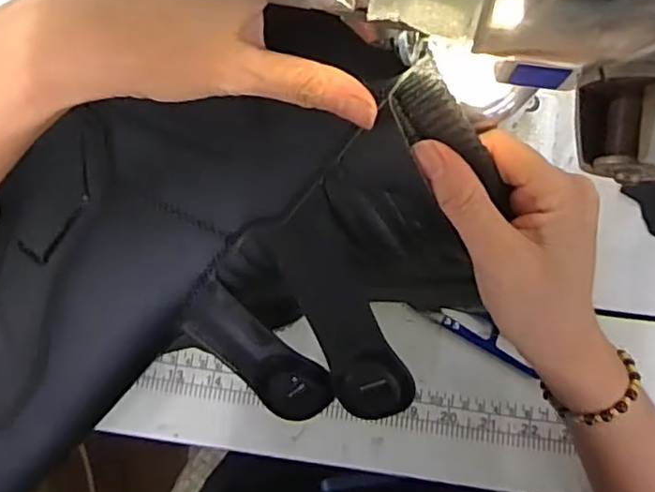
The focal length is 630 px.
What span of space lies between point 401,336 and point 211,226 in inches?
7.12

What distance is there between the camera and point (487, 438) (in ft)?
1.334

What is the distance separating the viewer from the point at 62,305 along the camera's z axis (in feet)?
0.977

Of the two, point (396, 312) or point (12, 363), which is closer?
point (12, 363)

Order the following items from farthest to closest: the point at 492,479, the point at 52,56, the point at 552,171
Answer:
the point at 492,479, the point at 552,171, the point at 52,56

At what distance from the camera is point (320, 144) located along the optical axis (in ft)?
0.861

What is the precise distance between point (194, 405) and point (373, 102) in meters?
0.263

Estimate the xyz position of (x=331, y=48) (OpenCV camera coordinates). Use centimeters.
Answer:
(0.2, -7.8, 24.8)

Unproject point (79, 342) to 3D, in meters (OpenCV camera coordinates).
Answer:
(-0.115, 0.044, 0.300)

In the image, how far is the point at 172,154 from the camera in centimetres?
28.5

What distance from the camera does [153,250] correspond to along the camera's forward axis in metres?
0.295

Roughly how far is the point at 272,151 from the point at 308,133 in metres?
0.019

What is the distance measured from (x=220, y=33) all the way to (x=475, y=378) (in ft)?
0.920

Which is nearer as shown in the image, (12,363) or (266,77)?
(266,77)

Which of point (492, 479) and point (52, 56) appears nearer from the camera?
point (52, 56)

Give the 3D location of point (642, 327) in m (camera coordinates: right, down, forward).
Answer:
(0.215, 0.056, 0.428)

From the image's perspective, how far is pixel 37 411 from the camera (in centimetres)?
29.9

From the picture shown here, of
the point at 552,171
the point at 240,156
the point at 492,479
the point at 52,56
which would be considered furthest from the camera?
the point at 492,479

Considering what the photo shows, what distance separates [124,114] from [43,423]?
14.6cm

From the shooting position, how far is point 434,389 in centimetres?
41.5

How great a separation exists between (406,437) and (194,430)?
137 mm

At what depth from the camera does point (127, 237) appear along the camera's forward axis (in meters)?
0.296

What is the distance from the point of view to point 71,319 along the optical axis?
0.980 feet
